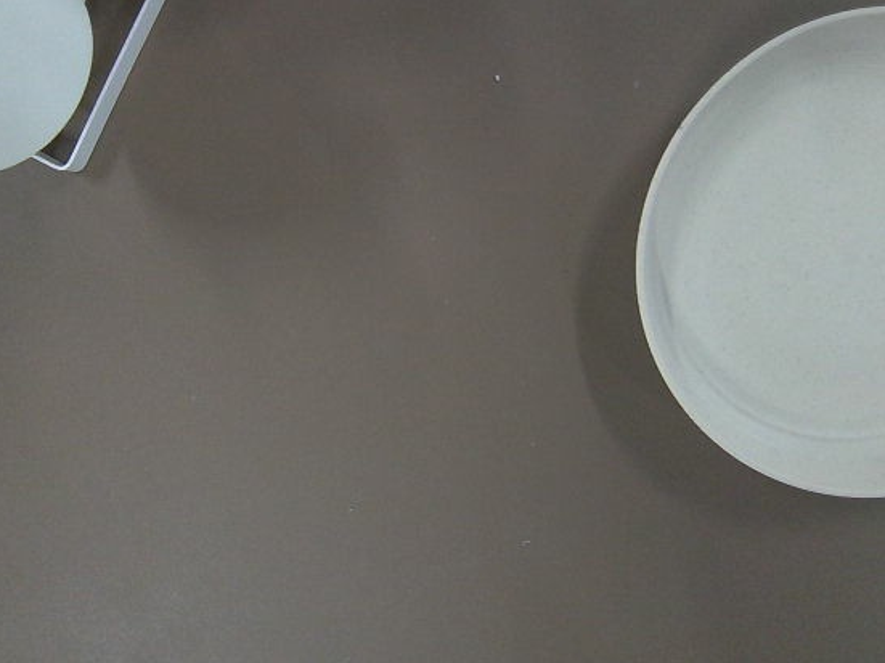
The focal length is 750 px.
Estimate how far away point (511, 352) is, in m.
0.343
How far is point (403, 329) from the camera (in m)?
0.344
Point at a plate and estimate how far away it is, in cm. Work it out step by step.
Location: (805, 248)
Endpoints: (774, 39), (774, 479)
Size in the image = 479 − 39 = 440 px
Actual size ≈ 19.1 cm
Distance from the camera = focal length × actual size / size in the image = 750 × 19.1 / 440 = 32.6 cm
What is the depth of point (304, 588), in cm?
35.3
